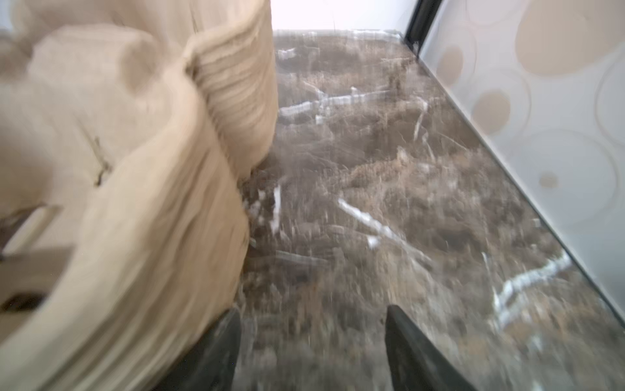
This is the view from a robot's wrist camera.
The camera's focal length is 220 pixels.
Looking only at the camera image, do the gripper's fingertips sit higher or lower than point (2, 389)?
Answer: higher
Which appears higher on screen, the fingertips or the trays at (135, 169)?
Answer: the trays at (135, 169)
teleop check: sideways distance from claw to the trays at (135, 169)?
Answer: left: 4.5cm
